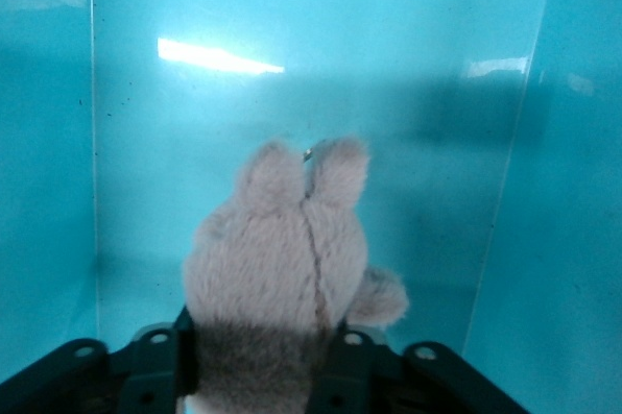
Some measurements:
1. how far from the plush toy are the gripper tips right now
Roughly 4.9 centimeters.
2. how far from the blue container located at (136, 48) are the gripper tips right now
Roughly 14.6 centimeters.
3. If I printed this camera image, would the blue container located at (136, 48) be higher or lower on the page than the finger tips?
Higher.
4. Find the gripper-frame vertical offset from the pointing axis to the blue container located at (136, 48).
11.9 centimeters up.
